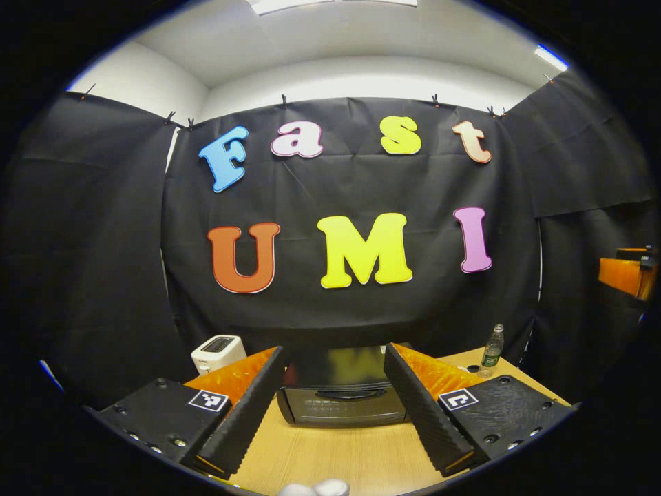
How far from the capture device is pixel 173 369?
596 millimetres

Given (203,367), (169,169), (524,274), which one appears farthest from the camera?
(169,169)

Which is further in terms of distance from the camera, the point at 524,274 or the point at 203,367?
the point at 524,274

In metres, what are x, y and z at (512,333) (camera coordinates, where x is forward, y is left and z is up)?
(0.599, -0.746, -0.393)

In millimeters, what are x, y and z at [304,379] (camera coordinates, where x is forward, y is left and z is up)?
(360, 53, -294)

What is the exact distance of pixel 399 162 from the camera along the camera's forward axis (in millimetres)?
769

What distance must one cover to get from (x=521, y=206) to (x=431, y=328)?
0.737 meters

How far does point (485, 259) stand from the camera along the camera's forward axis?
0.691 meters

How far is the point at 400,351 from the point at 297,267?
0.628 metres

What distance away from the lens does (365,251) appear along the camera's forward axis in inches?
28.70

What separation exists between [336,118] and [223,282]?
0.880 meters

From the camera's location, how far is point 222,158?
31.09 inches

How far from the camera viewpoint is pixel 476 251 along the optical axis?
695mm

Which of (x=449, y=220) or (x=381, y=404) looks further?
(x=449, y=220)

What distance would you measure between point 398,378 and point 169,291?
0.947m

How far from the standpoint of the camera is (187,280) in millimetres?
727

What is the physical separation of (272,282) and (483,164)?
3.416ft

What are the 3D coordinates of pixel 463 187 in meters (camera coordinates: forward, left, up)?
(0.738, -0.535, 0.280)

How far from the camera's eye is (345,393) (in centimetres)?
31.0

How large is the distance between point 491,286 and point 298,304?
29.87 inches

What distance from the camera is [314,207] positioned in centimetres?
76.3

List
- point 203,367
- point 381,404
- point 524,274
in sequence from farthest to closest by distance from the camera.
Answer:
point 524,274 → point 203,367 → point 381,404

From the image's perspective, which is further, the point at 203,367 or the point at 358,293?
the point at 358,293
